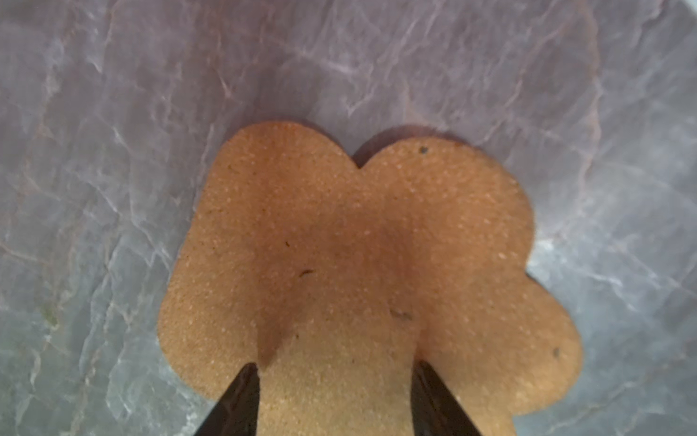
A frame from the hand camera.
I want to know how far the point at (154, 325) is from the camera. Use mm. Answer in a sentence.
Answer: The point at (154, 325) is at a depth of 112 mm.
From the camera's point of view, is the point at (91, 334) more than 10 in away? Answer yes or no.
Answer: no
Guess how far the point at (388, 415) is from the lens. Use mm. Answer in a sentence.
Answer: Looking through the camera, the point at (388, 415) is about 106 mm away.
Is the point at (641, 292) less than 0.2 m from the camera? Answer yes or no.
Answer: yes
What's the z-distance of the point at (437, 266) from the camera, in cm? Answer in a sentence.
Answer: Seen from the camera, the point at (437, 266) lies at a depth of 9.6 cm.
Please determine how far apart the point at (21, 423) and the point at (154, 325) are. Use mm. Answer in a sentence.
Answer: In the real scene, the point at (21, 423) and the point at (154, 325) are separated by 76 mm, point to point.
